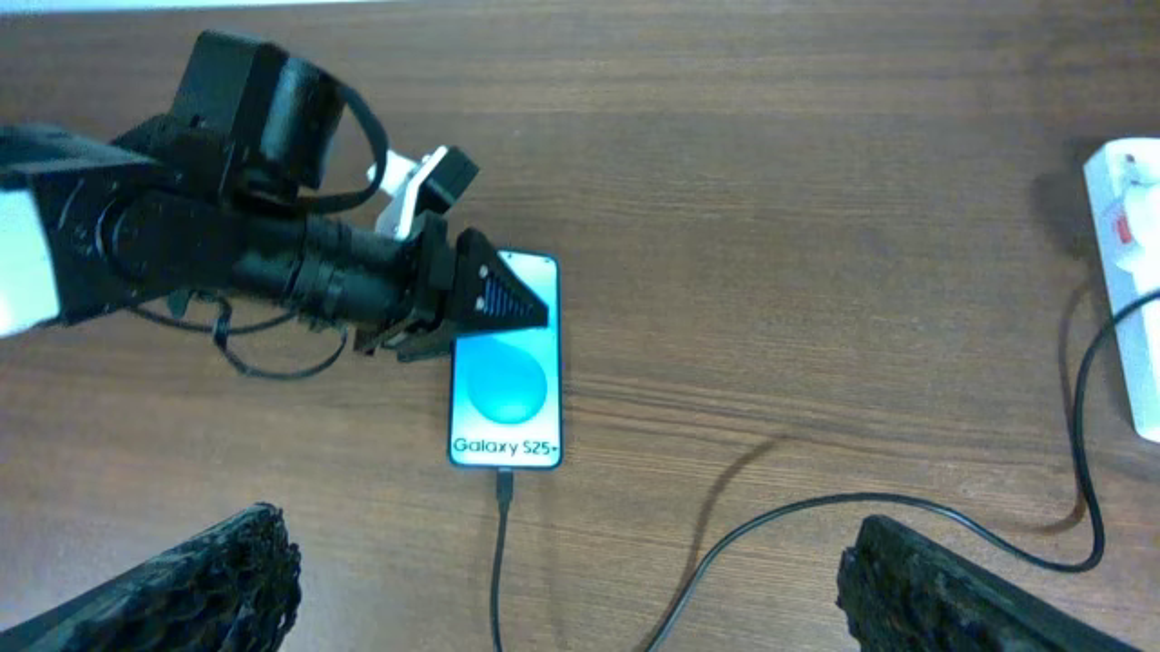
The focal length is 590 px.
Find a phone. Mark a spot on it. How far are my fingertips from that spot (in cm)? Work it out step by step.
Where the fingertips would meet: pixel (573, 540), depth ≈ 9.5 cm
Phone: pixel (504, 428), depth ≈ 37.8 cm
Ahead = object depth − fingertip depth = 37.8 − 9.5 = 28.3 cm
Right of the fingertips ≈ -4.5 cm
Down from the fingertips ≈ 3.2 cm
Total distance = √(ahead² + right² + down²) = √(28.3² + (-4.5)² + 3.2²) = 28.8 cm
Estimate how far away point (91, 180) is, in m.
0.205
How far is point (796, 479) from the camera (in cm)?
37.2
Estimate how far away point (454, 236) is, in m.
0.482
